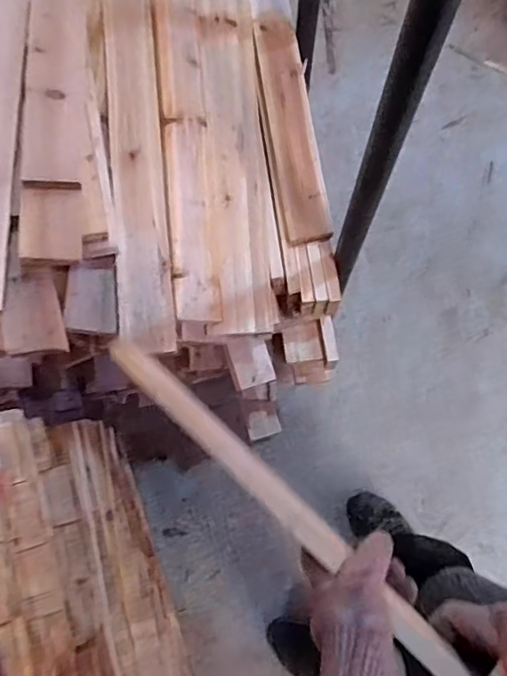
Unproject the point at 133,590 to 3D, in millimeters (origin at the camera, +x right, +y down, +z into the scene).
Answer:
(-170, 358, 792)

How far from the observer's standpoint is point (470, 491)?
1.27 metres

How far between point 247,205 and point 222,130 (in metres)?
0.11

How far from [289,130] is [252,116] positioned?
61 mm

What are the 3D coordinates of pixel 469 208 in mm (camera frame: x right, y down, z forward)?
(583, -350, 1486)

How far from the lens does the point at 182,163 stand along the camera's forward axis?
717 millimetres

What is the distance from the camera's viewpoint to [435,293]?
1.37 meters

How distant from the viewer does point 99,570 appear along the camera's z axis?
2.383 feet

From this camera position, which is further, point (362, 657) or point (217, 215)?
point (217, 215)

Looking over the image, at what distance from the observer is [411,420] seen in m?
1.31

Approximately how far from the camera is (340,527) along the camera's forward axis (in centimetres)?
124.2

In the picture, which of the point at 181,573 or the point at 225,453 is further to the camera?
the point at 181,573

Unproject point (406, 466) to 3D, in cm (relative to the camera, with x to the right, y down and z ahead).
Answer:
(36.0, 30.1, 129.3)

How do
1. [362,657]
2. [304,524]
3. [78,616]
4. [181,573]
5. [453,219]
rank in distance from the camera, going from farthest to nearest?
[453,219]
[181,573]
[78,616]
[304,524]
[362,657]

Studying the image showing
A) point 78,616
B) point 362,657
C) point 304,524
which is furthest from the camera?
point 78,616

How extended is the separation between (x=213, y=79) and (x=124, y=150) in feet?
0.60

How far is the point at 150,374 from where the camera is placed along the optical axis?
0.55m

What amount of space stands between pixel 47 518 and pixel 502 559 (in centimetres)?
106.0

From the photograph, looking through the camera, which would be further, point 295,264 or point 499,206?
point 499,206

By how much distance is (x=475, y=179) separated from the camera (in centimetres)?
151.0

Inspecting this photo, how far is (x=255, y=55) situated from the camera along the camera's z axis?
2.771 ft

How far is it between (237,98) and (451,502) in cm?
99.0

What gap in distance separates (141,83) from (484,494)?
1.11 m
